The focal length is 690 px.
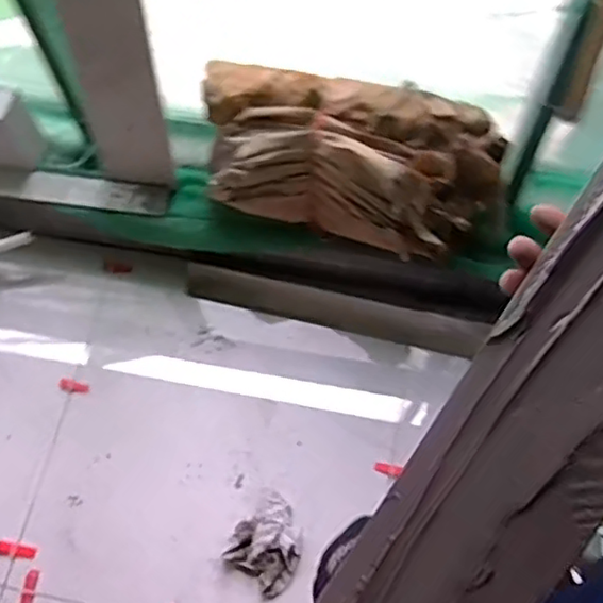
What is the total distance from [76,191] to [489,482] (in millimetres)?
1359

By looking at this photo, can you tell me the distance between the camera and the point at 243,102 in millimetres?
1393

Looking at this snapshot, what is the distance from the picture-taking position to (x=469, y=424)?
0.47 meters

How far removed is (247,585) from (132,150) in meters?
0.93

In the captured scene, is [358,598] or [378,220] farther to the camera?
[378,220]

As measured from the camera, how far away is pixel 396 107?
1324 mm

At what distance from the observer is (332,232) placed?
4.969ft

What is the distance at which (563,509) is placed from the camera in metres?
0.43

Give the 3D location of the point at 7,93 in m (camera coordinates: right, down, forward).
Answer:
(-0.628, -0.446, 1.480)

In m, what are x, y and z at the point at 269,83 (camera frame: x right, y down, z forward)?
(-0.064, -0.438, 1.387)

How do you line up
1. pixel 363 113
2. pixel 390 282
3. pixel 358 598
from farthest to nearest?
pixel 390 282 > pixel 363 113 > pixel 358 598

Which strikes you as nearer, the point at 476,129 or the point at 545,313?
the point at 545,313

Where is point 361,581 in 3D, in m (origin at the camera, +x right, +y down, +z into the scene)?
(0.043, 0.202, 0.494)

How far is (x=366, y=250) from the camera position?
1552mm

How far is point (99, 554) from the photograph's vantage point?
144.0 centimetres

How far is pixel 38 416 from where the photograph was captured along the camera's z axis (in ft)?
5.12

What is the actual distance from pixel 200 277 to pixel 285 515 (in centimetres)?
58.6

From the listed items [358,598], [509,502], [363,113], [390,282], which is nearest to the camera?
[509,502]

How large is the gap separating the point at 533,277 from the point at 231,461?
3.708 feet

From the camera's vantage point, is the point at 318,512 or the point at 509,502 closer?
the point at 509,502

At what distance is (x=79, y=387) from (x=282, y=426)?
47.5 centimetres

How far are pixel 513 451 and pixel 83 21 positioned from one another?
1159mm

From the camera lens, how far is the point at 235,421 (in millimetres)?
1543
